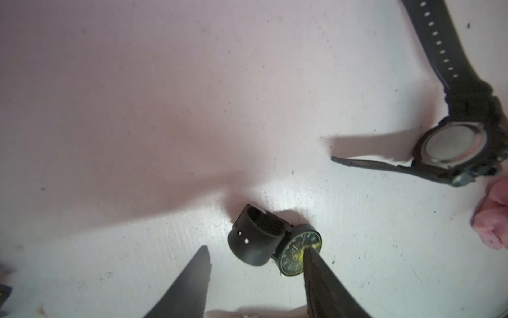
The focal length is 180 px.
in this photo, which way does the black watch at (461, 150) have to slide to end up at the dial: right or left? left
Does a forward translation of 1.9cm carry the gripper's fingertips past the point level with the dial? nope
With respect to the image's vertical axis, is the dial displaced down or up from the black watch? down
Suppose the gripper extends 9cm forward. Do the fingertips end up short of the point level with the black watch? nope
